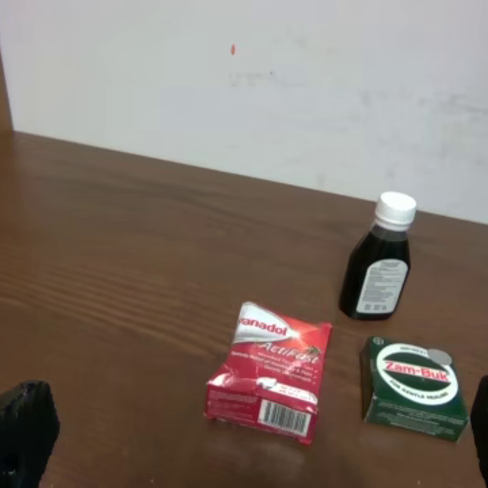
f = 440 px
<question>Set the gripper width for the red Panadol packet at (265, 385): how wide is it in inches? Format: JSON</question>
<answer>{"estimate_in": 2.4}</answer>
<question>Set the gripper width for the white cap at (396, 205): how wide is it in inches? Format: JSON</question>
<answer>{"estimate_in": 1.1}</answer>
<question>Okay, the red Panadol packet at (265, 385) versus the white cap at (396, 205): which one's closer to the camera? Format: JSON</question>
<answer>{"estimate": "red Panadol packet"}</answer>
